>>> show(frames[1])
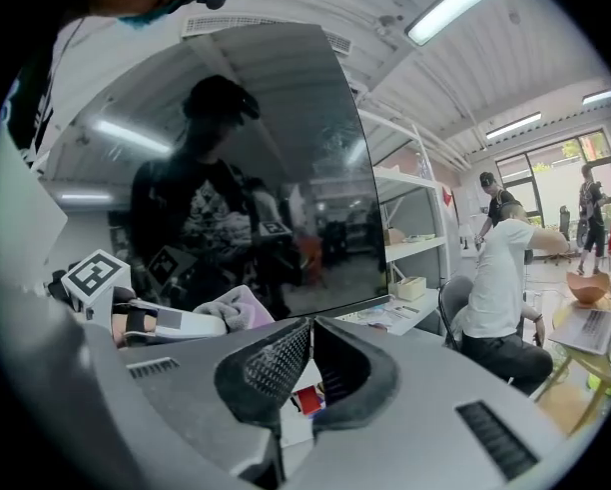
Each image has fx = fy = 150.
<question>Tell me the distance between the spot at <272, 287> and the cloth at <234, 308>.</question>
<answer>approximately 0.053 m</answer>
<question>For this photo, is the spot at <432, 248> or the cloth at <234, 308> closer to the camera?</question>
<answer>the cloth at <234, 308></answer>
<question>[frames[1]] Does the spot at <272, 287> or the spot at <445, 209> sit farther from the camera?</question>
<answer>the spot at <445, 209></answer>
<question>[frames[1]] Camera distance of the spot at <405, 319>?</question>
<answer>approximately 0.769 m</answer>
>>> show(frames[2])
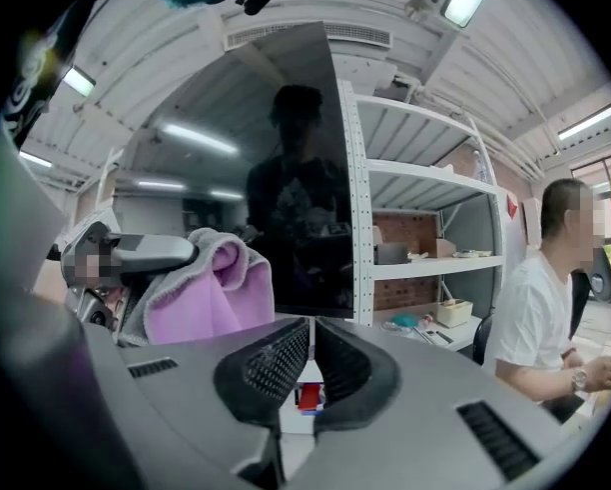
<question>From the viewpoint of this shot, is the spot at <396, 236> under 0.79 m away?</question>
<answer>no</answer>
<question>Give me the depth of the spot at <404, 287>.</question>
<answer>approximately 1.174 m</answer>
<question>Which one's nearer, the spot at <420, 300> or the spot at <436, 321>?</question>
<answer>the spot at <436, 321></answer>
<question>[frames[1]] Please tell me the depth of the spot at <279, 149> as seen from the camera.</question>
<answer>approximately 0.185 m</answer>
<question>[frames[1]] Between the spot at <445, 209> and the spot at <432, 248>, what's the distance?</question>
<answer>approximately 0.398 m</answer>
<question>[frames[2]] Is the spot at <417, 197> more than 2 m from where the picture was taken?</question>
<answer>no</answer>
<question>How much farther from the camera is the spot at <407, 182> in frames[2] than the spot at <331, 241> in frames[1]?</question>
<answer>0.450 m</answer>
